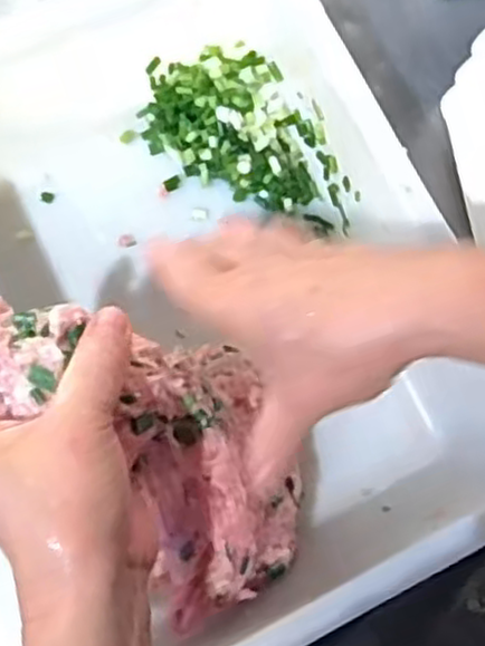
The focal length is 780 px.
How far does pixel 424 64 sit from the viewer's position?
20.00 inches

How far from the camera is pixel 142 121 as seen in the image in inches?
19.37

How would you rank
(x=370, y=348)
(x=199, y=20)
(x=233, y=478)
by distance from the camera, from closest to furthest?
1. (x=370, y=348)
2. (x=233, y=478)
3. (x=199, y=20)

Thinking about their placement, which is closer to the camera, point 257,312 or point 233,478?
point 257,312

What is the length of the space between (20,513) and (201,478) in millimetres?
101

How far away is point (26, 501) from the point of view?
0.976 ft

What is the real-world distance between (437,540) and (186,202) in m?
0.251

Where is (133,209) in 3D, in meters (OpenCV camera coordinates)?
(-0.067, -0.071, 0.485)

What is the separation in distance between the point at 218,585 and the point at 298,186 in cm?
23.8

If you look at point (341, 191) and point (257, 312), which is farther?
point (341, 191)

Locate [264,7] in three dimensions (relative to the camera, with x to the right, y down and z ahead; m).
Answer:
(0.012, -0.170, 0.411)

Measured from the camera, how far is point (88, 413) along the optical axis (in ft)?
1.009

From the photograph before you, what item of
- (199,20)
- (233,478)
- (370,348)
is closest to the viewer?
(370,348)

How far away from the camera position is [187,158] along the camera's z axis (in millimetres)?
485

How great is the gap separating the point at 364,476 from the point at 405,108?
0.766 ft

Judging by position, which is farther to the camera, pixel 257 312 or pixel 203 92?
pixel 203 92

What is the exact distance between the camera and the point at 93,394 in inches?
12.20

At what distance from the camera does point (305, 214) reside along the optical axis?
0.483m

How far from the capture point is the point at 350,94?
15.37 inches

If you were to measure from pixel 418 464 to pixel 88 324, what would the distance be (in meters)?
0.219

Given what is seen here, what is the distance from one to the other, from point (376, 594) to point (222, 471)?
0.089 meters

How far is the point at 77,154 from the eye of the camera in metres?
0.492

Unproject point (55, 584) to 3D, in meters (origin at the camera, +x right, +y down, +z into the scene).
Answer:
(-0.067, 0.094, 0.292)
